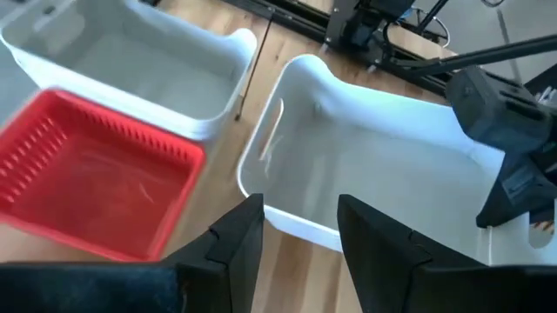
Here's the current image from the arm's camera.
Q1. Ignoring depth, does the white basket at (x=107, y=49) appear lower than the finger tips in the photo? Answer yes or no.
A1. No

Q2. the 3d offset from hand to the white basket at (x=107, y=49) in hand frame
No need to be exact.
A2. Left 0.23 metres, up 0.07 metres and forward 0.28 metres

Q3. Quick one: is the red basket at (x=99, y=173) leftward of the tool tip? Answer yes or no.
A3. Yes

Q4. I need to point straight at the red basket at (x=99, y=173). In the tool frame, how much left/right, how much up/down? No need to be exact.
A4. Left 0.21 metres and down 0.07 metres

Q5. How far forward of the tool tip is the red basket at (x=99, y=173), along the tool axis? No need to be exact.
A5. 0.19 metres

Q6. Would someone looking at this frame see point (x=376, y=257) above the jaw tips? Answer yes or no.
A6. No

